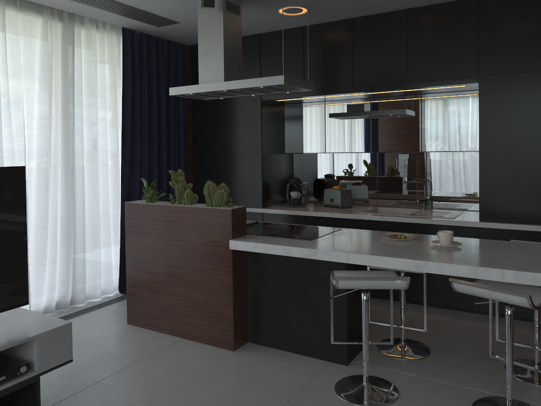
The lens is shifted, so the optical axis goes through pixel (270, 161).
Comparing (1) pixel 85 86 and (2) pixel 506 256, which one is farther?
(1) pixel 85 86

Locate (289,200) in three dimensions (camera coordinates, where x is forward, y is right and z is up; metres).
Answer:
(4.89, 0.20, -0.41)

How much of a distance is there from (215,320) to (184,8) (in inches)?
98.5

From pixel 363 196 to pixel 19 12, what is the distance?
141 inches

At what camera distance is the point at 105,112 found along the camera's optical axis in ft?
14.4

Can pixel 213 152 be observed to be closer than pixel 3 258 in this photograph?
No

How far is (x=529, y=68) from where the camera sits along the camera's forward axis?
3.53 m

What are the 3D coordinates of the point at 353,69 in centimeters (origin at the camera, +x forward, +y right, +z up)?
(425, 76, 84)

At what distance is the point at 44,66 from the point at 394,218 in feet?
10.5

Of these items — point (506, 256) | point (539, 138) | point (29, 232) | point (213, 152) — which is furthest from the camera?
point (213, 152)

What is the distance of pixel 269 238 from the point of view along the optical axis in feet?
10.3

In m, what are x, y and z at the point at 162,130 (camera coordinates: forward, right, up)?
(4.93, -1.14, 0.32)

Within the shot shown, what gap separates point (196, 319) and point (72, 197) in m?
1.62

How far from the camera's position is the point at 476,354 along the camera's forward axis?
3.05 meters

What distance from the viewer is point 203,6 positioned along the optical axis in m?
3.41

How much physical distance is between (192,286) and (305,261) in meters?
0.86

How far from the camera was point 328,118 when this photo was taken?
491 cm

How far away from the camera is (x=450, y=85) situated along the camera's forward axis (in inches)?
151

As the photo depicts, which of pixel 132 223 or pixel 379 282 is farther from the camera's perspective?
pixel 132 223

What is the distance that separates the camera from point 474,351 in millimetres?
3094

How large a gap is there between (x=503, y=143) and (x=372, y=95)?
128 cm

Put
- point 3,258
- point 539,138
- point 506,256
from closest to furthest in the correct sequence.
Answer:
point 3,258, point 506,256, point 539,138

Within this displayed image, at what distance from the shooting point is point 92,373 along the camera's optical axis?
2.86 m
